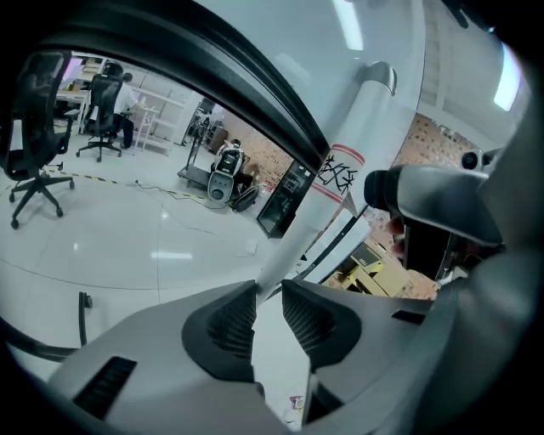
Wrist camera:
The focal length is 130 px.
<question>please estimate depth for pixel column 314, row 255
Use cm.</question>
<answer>around 119.3 centimeters</answer>
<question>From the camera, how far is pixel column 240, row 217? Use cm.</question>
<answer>around 168.1 centimeters</answer>
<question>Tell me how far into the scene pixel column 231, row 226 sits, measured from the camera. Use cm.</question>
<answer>around 139.5 centimeters</answer>
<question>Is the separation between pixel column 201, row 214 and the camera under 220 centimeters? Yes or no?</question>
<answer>yes</answer>
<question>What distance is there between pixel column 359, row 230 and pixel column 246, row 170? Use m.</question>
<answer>around 1.983 meters</answer>
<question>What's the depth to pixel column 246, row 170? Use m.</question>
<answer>around 2.267 meters</answer>
